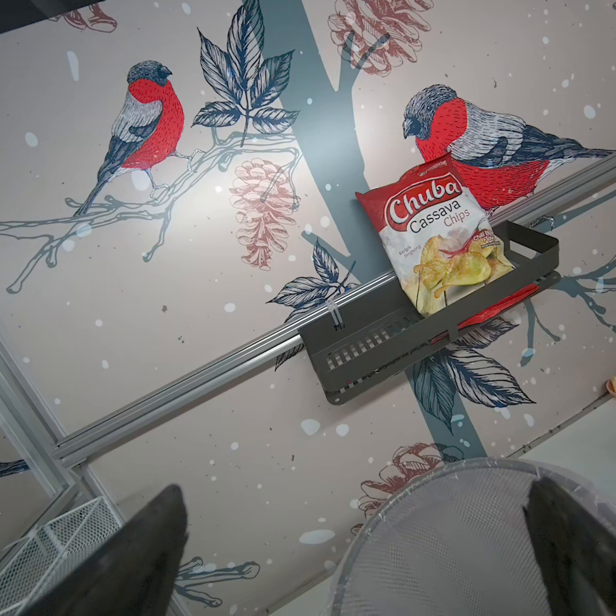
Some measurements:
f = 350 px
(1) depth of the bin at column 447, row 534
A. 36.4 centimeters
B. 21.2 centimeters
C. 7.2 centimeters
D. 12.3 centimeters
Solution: A
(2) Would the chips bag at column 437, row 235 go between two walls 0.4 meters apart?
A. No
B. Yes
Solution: B
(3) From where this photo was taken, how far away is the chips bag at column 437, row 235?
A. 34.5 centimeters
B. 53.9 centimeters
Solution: B
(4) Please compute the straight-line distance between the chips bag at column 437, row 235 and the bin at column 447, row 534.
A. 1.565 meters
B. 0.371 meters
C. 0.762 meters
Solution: B
